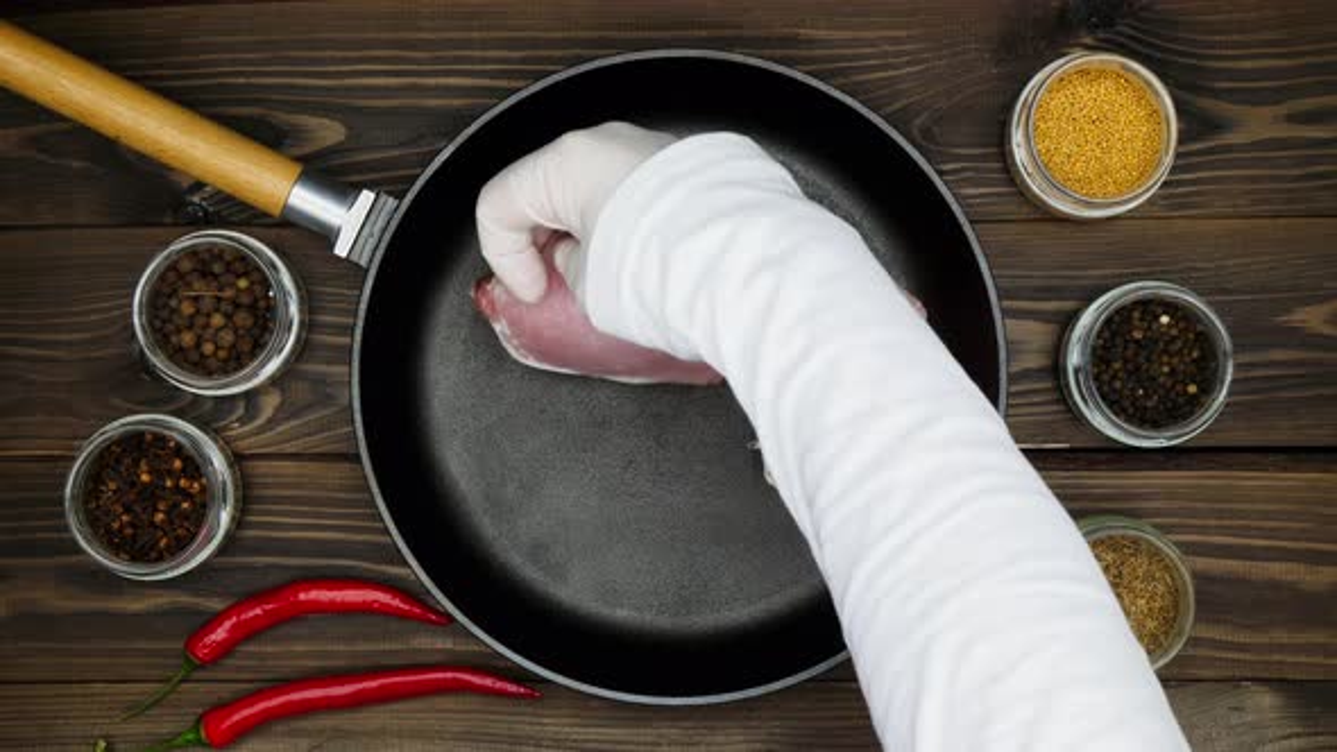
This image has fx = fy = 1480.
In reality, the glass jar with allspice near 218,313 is 6.9 centimetres wide.
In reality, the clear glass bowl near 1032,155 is 7.1 centimetres wide.
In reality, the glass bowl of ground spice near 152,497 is 7.1 centimetres wide.
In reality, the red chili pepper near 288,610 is 1.3 centimetres wide.
